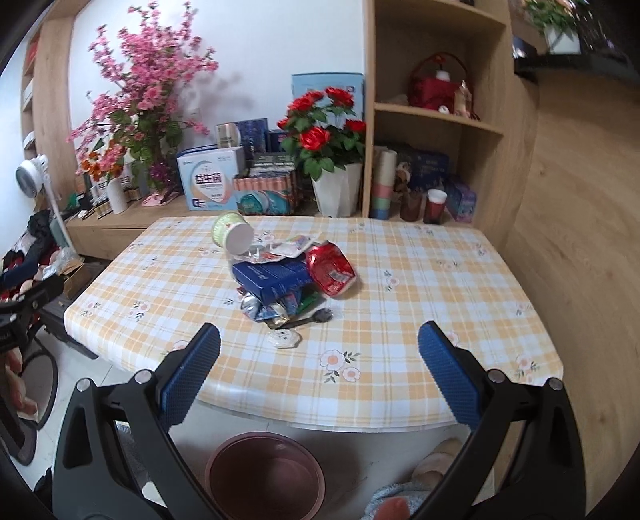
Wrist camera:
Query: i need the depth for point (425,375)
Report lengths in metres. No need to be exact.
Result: 0.33 m
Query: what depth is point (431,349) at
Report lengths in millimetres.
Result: 95 mm
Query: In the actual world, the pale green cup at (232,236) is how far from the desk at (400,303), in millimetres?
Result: 357 mm
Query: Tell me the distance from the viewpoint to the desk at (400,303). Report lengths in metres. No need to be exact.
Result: 0.46 m
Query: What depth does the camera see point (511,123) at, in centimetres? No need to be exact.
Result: 48 cm
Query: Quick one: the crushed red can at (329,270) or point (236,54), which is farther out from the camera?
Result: point (236,54)
